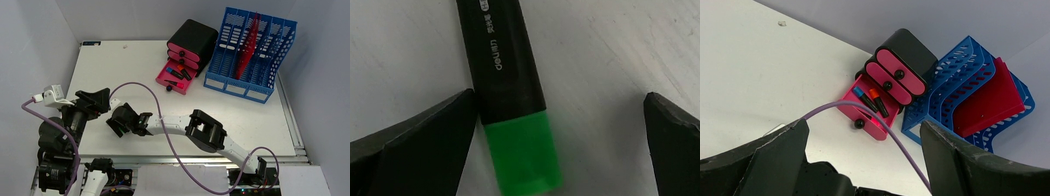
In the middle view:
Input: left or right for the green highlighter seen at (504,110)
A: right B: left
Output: B
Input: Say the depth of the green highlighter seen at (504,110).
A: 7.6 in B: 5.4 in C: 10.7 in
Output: B
